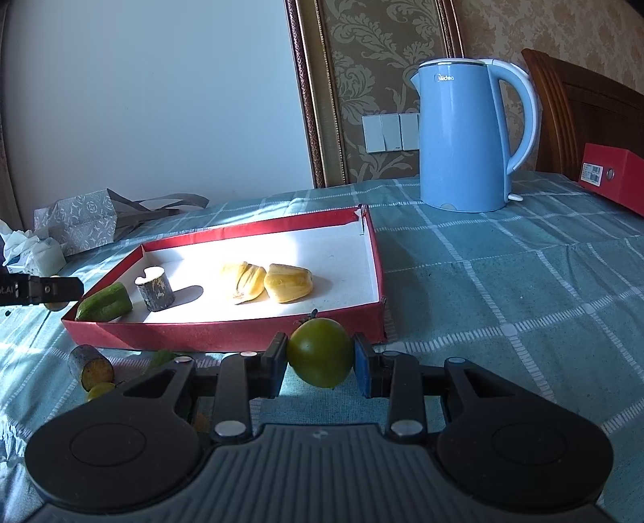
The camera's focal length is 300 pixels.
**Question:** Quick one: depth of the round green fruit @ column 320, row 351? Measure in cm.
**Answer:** 12 centimeters

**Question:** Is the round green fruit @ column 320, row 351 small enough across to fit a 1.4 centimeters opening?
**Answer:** No

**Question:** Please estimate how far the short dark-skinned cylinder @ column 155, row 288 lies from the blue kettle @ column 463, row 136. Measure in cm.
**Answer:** 43 centimeters

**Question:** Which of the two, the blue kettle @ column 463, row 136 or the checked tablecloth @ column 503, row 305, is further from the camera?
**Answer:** The blue kettle

